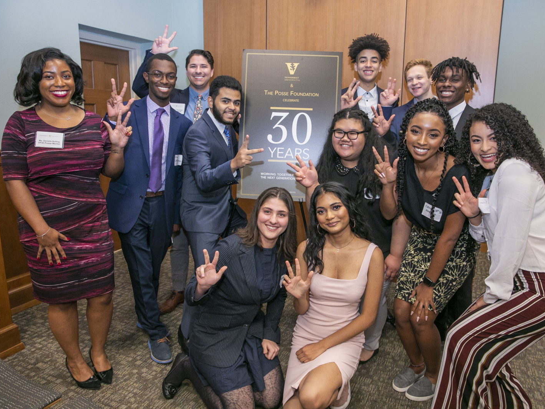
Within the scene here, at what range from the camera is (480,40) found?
3815mm

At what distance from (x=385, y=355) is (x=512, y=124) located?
1.67 metres

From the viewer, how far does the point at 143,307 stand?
258 cm

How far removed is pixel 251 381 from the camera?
6.68ft

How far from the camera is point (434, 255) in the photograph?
6.53 feet

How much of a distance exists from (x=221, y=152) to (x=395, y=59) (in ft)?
8.30

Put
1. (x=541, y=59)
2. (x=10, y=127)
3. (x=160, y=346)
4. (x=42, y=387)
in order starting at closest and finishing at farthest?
1. (x=42, y=387)
2. (x=10, y=127)
3. (x=160, y=346)
4. (x=541, y=59)

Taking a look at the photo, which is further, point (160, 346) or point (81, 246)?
point (160, 346)

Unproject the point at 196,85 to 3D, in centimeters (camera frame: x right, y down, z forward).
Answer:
(-64, -100, 333)

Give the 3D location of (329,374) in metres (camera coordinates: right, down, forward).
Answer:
(0.27, 0.78, 1.81)

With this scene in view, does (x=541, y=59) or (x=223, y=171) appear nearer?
(x=223, y=171)

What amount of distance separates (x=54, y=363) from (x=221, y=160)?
165cm

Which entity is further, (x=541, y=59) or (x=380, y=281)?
(x=541, y=59)

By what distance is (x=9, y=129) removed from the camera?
6.48ft

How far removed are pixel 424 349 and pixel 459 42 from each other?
10.4 ft

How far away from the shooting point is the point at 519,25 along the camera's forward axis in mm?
4527

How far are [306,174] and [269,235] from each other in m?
0.46

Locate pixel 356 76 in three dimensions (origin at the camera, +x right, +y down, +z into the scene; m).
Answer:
(0.92, -1.40, 4.29)

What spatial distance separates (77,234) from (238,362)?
3.60 feet

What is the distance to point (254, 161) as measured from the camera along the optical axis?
2666mm

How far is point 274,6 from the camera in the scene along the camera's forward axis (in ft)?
14.6

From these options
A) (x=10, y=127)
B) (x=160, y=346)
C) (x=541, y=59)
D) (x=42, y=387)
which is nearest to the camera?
(x=42, y=387)

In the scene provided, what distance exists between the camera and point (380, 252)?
202cm
